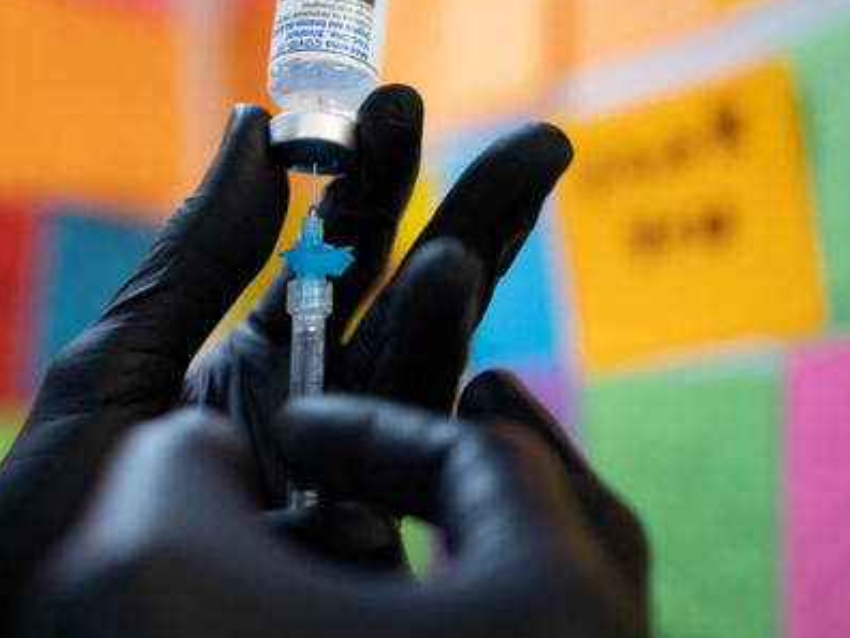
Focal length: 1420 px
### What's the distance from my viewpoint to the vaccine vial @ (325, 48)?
26.7cm

